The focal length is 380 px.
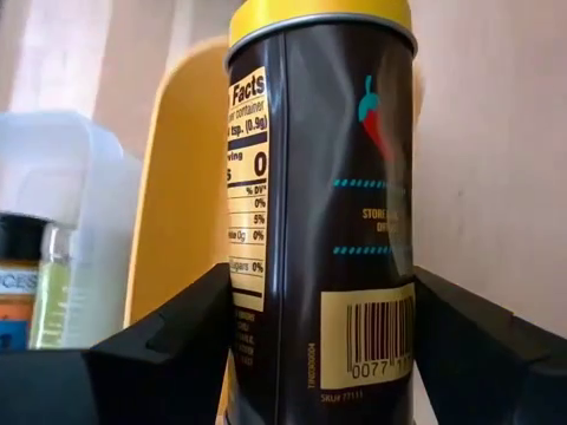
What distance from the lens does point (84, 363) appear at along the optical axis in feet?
0.123

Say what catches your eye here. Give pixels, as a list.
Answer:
- yellow cap (324, 11)

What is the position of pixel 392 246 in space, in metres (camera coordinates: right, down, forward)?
(0.023, 0.007, 0.082)

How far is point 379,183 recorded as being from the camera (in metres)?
0.080

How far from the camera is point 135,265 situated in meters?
0.156

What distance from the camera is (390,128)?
83 mm

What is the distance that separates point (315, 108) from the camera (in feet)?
0.259

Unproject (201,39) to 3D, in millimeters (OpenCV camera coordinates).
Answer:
(-50, -104, 230)

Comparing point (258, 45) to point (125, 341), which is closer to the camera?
point (125, 341)

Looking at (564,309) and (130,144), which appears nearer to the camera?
(564,309)

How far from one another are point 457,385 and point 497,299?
11.5 cm

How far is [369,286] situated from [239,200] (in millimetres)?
34

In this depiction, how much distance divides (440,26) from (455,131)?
0.056 metres

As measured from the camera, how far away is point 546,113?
17.9cm

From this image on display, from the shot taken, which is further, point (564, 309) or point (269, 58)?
point (564, 309)

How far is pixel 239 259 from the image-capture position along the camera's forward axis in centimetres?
8.6

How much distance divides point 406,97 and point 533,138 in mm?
127

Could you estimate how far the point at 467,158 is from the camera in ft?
0.606
